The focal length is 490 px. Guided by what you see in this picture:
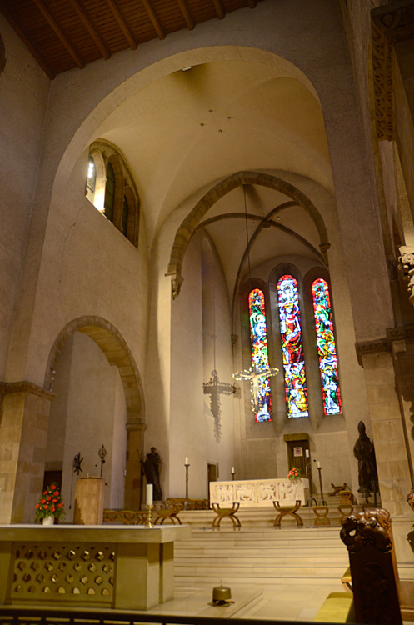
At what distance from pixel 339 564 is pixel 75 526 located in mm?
3890

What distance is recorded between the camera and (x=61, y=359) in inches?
562

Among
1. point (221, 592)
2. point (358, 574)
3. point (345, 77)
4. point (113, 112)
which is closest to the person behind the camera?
point (358, 574)

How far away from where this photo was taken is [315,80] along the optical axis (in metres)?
8.86

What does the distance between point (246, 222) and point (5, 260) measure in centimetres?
983

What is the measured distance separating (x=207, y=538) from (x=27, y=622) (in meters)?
7.46

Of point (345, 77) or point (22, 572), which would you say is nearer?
point (22, 572)

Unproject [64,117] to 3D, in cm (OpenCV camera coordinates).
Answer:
(-312, -428, 1077)

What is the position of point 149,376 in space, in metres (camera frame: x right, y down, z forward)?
(-1.57, 1.74, 13.46)

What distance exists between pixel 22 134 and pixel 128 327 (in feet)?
17.0

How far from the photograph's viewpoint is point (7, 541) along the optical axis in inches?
185

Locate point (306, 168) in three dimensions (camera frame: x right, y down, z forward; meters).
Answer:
(2.74, -3.97, 13.59)

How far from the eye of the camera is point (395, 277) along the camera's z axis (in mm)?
6848

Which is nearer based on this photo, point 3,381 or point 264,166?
point 3,381

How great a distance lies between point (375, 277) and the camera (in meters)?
7.47

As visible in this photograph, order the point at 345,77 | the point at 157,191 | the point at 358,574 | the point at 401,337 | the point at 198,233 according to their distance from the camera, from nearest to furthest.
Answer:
1. the point at 358,574
2. the point at 401,337
3. the point at 345,77
4. the point at 157,191
5. the point at 198,233

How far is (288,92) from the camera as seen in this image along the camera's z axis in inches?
464

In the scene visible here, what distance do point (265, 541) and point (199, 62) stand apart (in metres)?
9.45

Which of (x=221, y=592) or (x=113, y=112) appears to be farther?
(x=113, y=112)

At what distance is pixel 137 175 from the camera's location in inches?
553

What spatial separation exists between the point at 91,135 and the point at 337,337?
7551 millimetres

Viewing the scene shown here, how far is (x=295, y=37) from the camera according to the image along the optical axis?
9.44 m

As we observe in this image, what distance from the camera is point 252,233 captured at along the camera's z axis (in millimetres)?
18156
